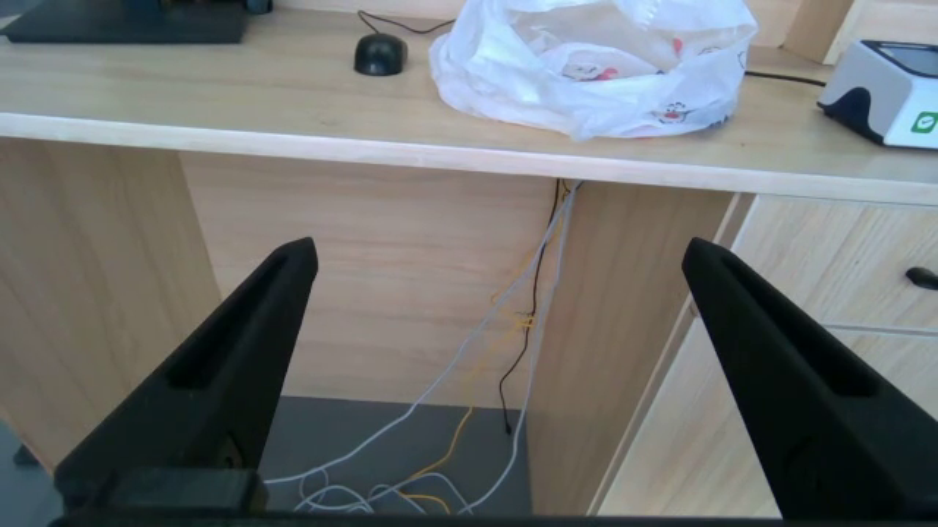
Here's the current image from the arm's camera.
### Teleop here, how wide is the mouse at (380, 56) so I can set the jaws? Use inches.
The mouse at (380, 56): about 2.1 inches.

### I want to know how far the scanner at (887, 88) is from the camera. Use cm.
The camera is 41.3 centimeters from the scanner at (887, 88).

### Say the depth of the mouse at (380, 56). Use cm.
Approximately 49.6 centimeters.

